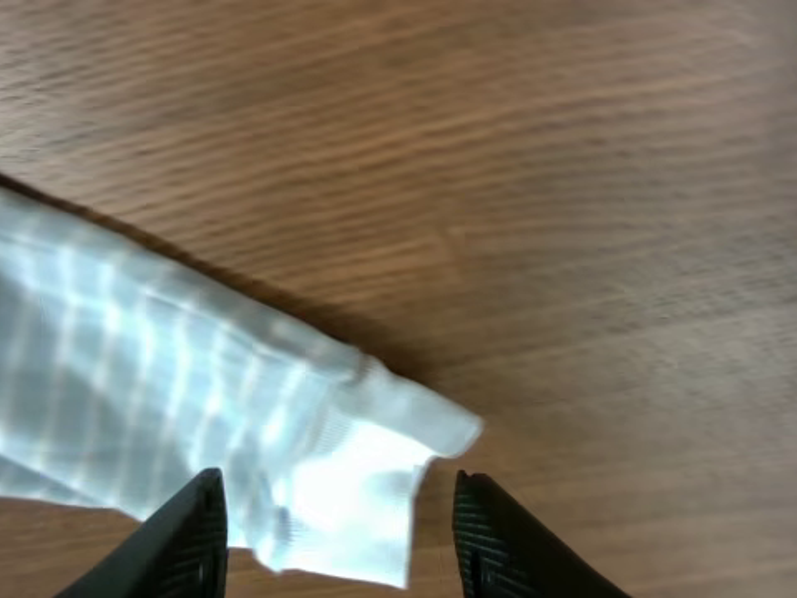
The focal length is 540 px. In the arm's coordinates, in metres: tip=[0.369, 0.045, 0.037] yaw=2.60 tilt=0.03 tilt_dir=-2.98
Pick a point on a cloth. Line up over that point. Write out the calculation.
Cloth: pixel (57, 372)
Going straight down, the gripper lands at: (350, 373)
Offset right in the picture ≈ -0.074 m
Offset up in the picture ≈ -0.001 m
Picture right, in the arm's axes = (cos(yaw), sin(yaw)) = (cos(2.60), sin(2.60)) = (-0.857, 0.516)
Picture up, in the arm's axes = (-sin(yaw), cos(yaw)) = (-0.516, -0.857)
Move = offset right · picture right + offset up · picture up = -0.074 · (-0.857, 0.516) + (-0.001) · (-0.516, -0.857) = (0.064, -0.037) m
Goal = tip + move = (0.369, 0.045) + (0.064, -0.037) = (0.433, 0.008) m
Length of the move = √(0.064² + (-0.037)²) = 0.074 m
Lined up before the move (within 0.02 m)? 0.074 ≥ 0.02, so no
